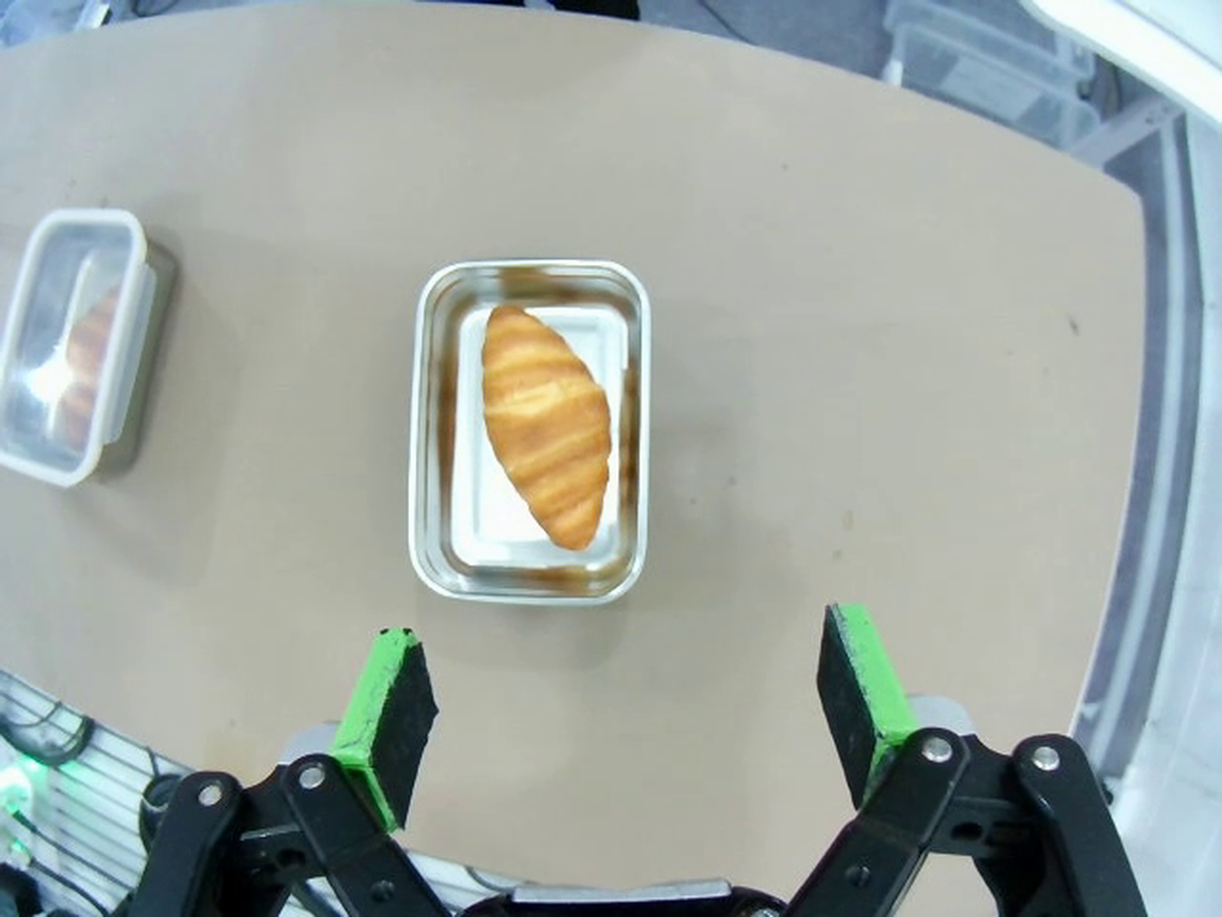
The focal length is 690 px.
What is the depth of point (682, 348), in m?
0.417
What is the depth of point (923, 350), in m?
0.416
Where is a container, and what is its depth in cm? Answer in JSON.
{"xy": [90, 295], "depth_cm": 42.1}
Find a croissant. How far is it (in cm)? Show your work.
Pixel: (545, 405)
Edges: (543, 324), (551, 541)
Apparent span = √((551 - 543)² + (541 - 324)²) = 217 px
Real span ≈ 12.4 cm
Distance from the camera = focal length × real span / apparent span = 690 × 12.4 / 217 = 39.4 cm
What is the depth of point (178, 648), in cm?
41.9
